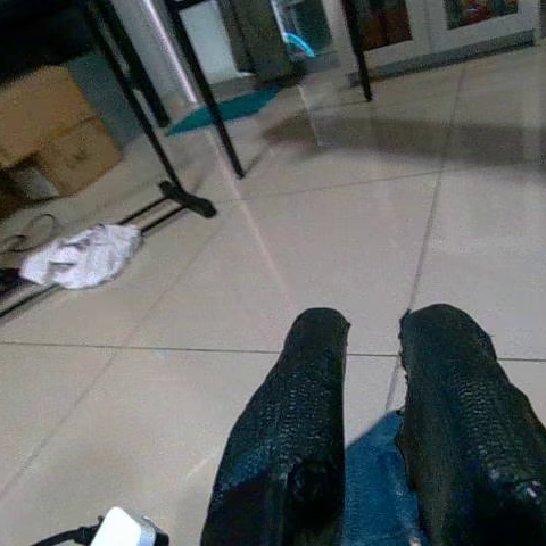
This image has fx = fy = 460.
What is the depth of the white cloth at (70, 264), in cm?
126.8
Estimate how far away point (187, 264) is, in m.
1.094
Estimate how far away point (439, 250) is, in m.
0.864
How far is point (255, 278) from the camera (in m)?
0.963
